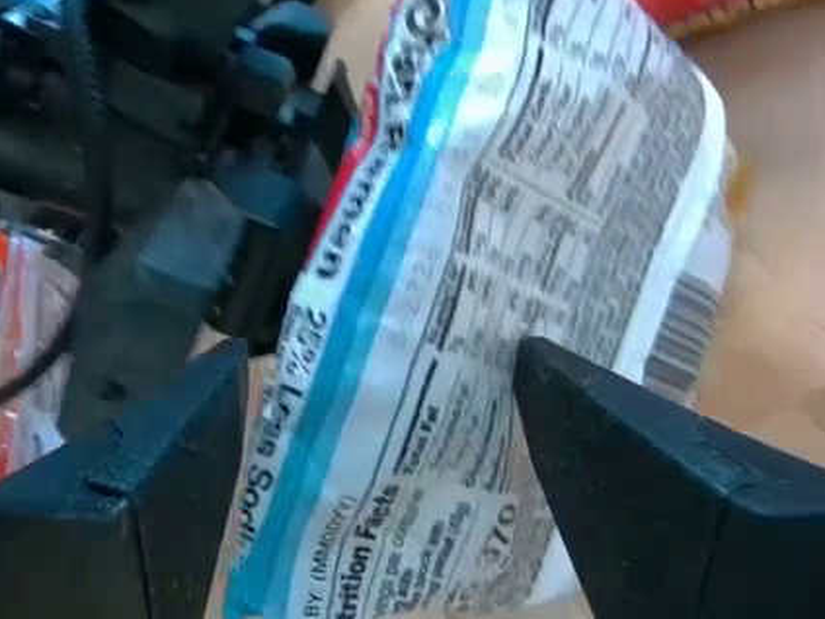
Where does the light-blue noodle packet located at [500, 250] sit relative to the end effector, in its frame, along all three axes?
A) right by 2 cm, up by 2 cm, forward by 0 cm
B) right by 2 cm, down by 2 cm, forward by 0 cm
A
